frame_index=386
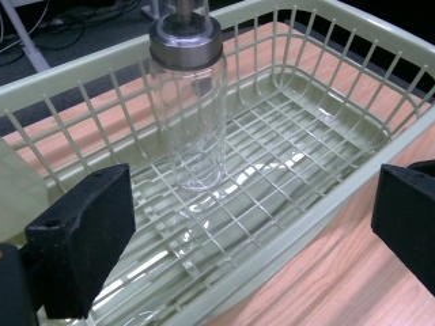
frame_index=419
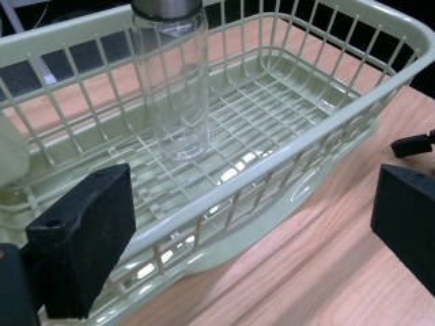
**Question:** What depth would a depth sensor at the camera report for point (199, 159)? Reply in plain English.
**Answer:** Point (199, 159) has a depth from the camera of 32.8 centimetres.

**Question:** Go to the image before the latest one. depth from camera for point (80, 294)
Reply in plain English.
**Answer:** From where the picture was taken, point (80, 294) is about 6.8 centimetres away.

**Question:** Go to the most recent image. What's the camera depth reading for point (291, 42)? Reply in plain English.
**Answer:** The z-distance from the camera to point (291, 42) is 53.0 centimetres.

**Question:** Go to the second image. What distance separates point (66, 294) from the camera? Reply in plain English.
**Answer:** The range from the camera to point (66, 294) is 6.7 centimetres.

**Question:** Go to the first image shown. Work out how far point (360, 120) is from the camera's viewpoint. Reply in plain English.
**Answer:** The camera sees point (360, 120) at a depth of 35.8 centimetres.

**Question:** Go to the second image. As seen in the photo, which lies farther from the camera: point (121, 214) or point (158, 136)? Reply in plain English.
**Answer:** Between point (158, 136) and point (121, 214), the one that lies farther from the camera is point (158, 136).

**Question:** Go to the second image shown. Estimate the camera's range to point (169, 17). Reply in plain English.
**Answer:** Point (169, 17) sits 20.4 centimetres from the camera.

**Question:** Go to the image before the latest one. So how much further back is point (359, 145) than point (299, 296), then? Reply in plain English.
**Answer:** How much farther point (359, 145) is than point (299, 296) from the camera: 7.2 centimetres.

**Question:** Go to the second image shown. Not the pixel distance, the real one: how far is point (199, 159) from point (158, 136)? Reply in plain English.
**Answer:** The 3D distance between point (199, 159) and point (158, 136) comes to 5.3 centimetres.

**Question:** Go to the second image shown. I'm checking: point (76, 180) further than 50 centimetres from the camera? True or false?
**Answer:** false

